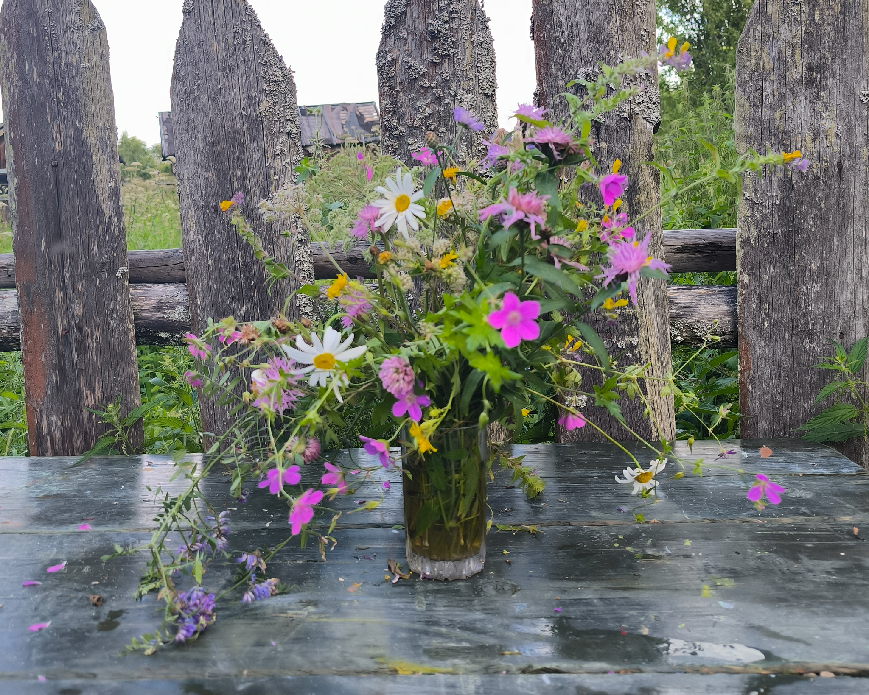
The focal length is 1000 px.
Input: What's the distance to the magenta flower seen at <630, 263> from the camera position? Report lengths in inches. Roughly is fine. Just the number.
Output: 25
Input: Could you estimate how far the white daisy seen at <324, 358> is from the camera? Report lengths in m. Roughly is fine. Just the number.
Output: 0.66
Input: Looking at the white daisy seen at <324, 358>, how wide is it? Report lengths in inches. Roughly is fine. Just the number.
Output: 2
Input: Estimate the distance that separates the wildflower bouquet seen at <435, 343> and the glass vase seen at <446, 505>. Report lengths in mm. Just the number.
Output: 147
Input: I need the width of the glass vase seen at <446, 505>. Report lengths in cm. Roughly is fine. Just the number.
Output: 6
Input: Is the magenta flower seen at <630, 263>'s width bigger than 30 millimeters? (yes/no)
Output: yes
